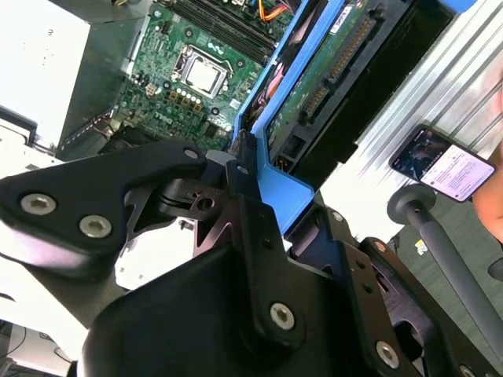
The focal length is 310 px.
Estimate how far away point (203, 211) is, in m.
0.107
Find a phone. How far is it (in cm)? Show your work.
Pixel: (430, 159)
Endpoints: (429, 186), (455, 143)
Size in the image = √((455 − 429)² + (186 − 143)²) = 50 px
Real size ≈ 7.7 cm
Distance = focal length × real size / size in the image = 310 × 7.7 / 50 = 47.7 cm
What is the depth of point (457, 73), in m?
0.428
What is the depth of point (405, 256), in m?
1.709
